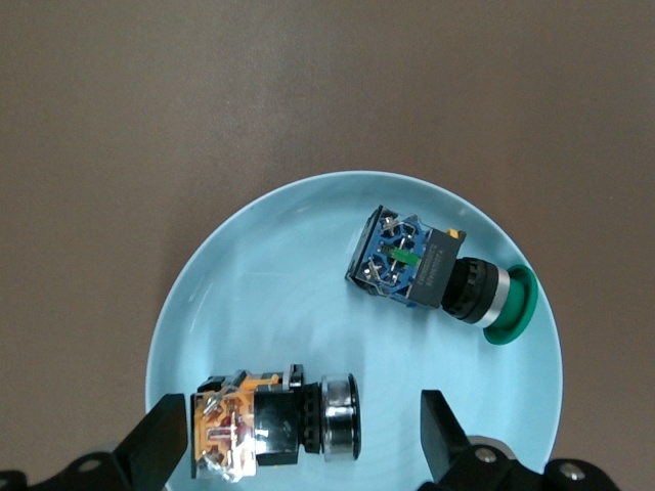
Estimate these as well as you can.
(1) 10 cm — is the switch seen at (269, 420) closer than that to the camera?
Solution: no
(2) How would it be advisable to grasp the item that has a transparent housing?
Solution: Gently, around its cylindrical metal collar
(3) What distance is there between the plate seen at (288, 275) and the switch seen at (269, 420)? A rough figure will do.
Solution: roughly 7 cm
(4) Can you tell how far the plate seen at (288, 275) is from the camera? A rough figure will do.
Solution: roughly 19 cm
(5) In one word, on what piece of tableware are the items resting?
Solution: Plate
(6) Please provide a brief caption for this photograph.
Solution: Two push-button switches on a light blue plate
